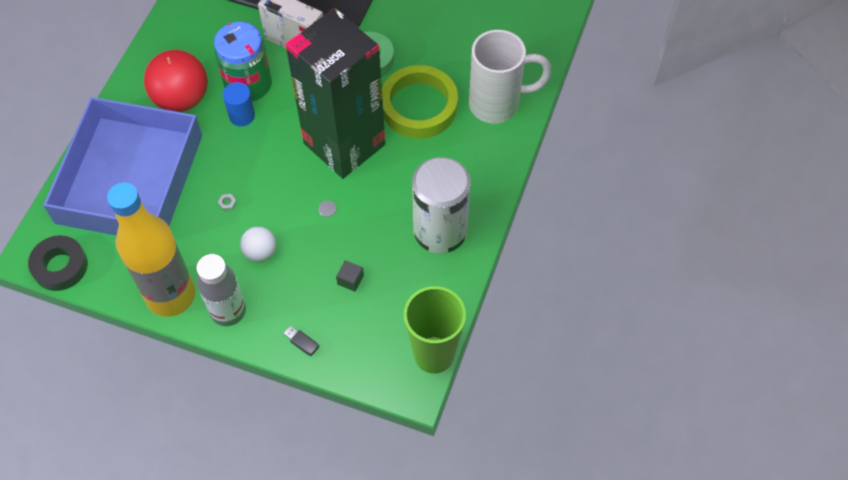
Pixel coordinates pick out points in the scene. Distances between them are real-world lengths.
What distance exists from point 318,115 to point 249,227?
0.168m

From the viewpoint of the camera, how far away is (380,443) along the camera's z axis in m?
2.053

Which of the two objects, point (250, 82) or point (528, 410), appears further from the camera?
point (528, 410)

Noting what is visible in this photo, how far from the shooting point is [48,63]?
248.0cm

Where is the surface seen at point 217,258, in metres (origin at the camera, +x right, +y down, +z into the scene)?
(-0.226, 0.020, 1.186)

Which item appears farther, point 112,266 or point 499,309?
point 499,309

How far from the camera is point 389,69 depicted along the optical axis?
1444mm

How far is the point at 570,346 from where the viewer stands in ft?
7.040

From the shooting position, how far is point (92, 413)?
208.3 cm

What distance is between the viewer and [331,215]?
1340mm

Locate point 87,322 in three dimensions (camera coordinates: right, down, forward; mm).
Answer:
(-676, 166, 2173)

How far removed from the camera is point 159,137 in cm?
139.4

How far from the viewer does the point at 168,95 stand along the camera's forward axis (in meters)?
1.361

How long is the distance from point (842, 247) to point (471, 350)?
2.656 feet

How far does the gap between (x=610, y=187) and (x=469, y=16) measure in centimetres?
91.6

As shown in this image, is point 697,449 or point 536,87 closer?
point 536,87

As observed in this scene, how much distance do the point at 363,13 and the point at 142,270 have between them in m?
0.514
